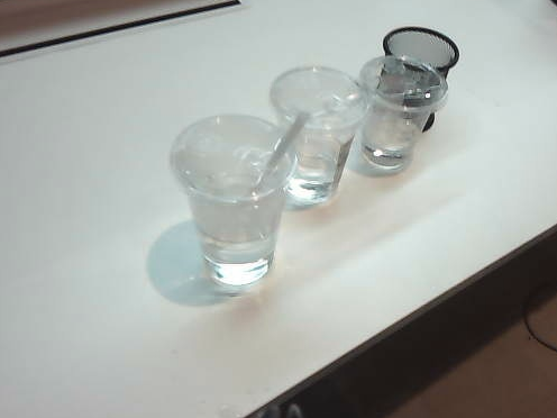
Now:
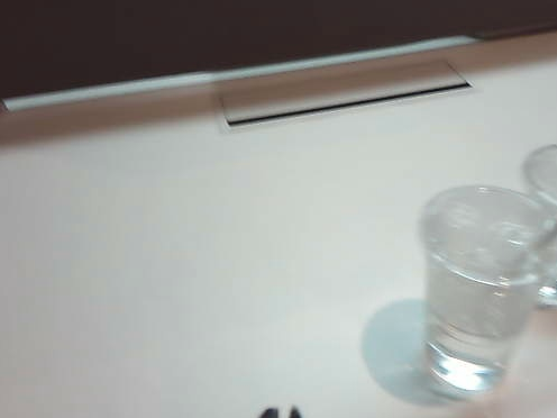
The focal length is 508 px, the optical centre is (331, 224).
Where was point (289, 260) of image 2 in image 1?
[67, 200]
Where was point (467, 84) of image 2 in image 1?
[237, 1]
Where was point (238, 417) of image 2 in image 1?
[35, 355]
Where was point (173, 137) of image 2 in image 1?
out of view
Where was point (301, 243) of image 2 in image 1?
[78, 182]
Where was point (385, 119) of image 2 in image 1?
[155, 43]
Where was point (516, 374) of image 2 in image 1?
[284, 266]
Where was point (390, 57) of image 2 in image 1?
out of view
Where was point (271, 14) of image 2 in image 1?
out of view
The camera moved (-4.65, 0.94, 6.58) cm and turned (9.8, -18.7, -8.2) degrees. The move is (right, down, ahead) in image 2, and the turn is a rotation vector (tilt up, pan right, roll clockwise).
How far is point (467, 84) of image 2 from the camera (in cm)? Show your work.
Match in image 1: (237, 1)
Lens distortion: small
Corrected for the turn = (237, 1) rotated by (-9.8, 18.7, 8.2) degrees = (430, 99)
Parallax in x = 430 - 467 = -37 px
Pixels from centre = 430 - 331 = 99 px
Depth = (focal length * move right - pixels from centre * move ahead) / parallax = (508 * (-4.65) - 99 * 6.58) / (-37) = (-2362.2 - 651.42) / (-37) = -3013.62 / (-37) = 81.4 cm
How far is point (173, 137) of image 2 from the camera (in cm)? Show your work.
Match in image 1: out of view, so can't triangulate
Depth by eye: about 70.6 cm
